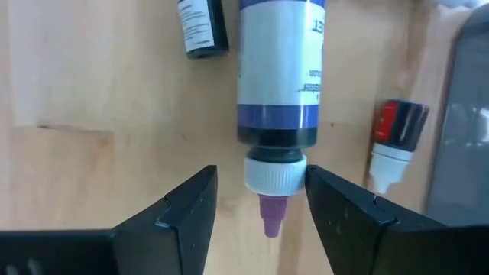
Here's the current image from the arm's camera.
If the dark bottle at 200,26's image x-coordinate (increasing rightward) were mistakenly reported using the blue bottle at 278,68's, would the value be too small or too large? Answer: Too large
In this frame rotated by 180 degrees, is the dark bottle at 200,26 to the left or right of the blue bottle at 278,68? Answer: Right
